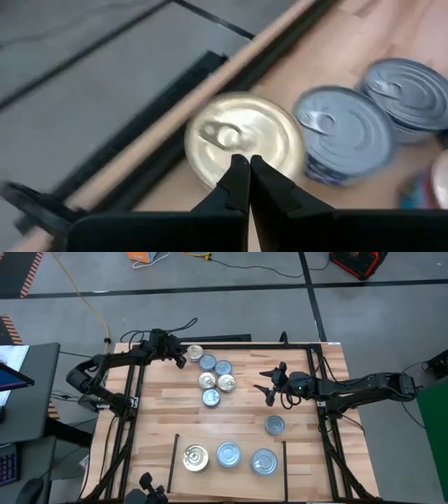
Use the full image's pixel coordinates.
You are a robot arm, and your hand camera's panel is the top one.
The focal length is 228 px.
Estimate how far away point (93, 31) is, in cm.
160.6
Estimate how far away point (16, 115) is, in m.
1.232
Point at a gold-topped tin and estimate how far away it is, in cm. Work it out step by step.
Pixel: (241, 136)
Endpoints: (185, 144), (300, 131)
Apparent size = √((300 − 185)² + (144 − 131)²) = 116 px
Actual size ≈ 8.9 cm
Distance = focal length × actual size ÷ apparent size = 228 × 8.9 ÷ 116 = 17.5 cm
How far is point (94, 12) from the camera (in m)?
1.720
